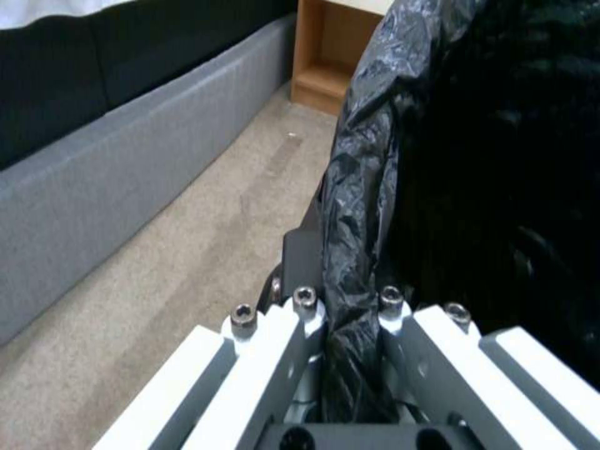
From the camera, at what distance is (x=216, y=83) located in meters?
0.74

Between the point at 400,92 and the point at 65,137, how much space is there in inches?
20.66

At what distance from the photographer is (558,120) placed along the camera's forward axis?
163mm

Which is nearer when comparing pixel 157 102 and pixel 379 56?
pixel 379 56

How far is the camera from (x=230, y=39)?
2.668 feet

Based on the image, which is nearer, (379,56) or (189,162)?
(379,56)

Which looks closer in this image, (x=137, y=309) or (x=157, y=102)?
(x=137, y=309)

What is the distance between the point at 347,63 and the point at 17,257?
1.17m

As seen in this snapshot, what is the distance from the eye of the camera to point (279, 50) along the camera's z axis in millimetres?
1063

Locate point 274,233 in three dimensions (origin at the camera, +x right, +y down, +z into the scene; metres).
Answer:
(-0.059, 0.015, 0.678)

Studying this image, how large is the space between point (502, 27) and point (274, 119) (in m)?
0.92

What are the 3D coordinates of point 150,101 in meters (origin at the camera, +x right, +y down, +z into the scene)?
(-0.288, -0.177, 0.585)

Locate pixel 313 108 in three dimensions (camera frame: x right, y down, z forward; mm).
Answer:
(47, -320, 1126)

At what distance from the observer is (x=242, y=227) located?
0.68 m

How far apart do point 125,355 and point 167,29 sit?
0.46 m

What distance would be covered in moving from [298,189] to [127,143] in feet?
1.31

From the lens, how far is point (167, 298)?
0.54 meters

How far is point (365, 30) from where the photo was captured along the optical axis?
120.3cm

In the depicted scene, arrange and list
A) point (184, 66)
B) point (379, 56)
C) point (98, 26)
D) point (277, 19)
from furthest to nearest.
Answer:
point (277, 19) > point (184, 66) > point (98, 26) > point (379, 56)

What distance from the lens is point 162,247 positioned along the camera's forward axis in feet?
1.99

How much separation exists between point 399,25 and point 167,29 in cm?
60.6

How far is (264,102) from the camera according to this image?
1.04 metres

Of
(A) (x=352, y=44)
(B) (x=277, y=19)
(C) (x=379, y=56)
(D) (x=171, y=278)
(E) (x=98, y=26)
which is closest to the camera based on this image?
(C) (x=379, y=56)
